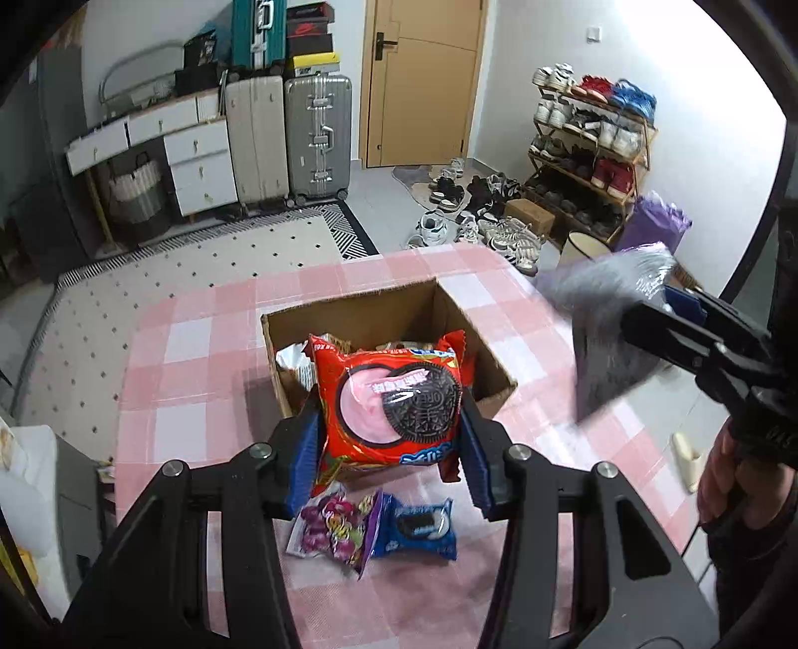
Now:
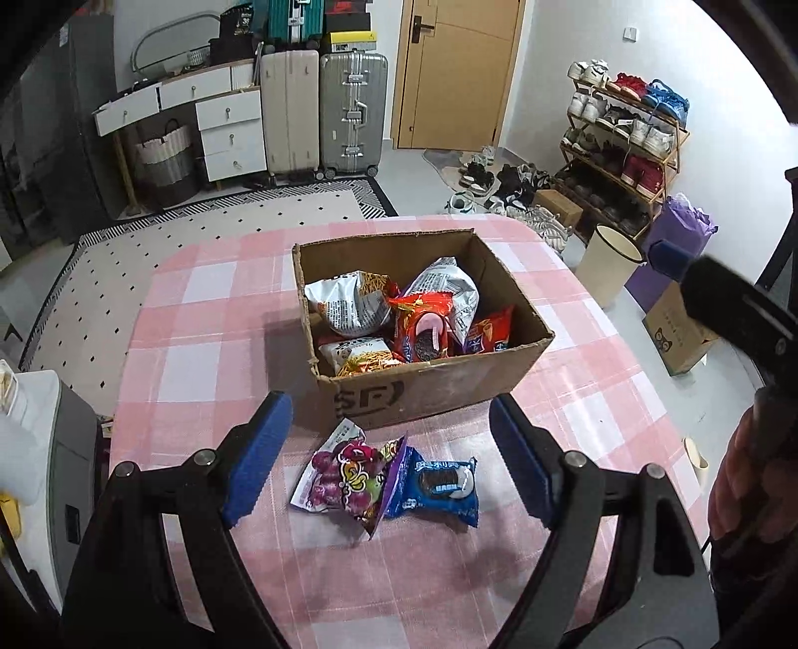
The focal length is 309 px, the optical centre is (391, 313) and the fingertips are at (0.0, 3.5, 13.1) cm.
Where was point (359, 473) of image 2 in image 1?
[343, 523]
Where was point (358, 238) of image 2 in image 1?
[323, 302]
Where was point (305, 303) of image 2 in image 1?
[276, 371]
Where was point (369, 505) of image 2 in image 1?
[355, 551]
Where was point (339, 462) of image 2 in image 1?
[324, 516]
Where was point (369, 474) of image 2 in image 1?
[352, 524]
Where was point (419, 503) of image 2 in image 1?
[400, 545]
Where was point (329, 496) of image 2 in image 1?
[319, 545]
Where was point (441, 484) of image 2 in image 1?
[419, 527]
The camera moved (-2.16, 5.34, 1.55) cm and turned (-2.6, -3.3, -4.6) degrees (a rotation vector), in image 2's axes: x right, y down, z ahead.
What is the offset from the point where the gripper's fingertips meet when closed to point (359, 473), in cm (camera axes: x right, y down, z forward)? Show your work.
In image 1: (343, 523)
Lens distortion: too large to triangulate
Depth ≈ 25.8 cm
Right of the camera ≈ -2.9 cm
Down from the camera ≈ 14.8 cm
Offset = (right, down, depth) − fingertips = (-2.9, 14.8, 25.8) − (0.0, 3.5, 13.1) = (-2.9, 11.3, 12.7) cm
If I closed now, would that point be between the fingertips? no
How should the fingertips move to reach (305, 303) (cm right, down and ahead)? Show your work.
In image 1: (276, 371)
Lens distortion: too large to triangulate
Depth ≈ 28.7 cm
Right of the camera ≈ -8.2 cm
Down from the camera ≈ -0.9 cm
Offset = (right, down, depth) − fingertips = (-8.2, -0.9, 28.7) − (0.0, 3.5, 13.1) = (-8.2, -4.4, 15.6) cm
If I closed now, would that point be between the fingertips? no
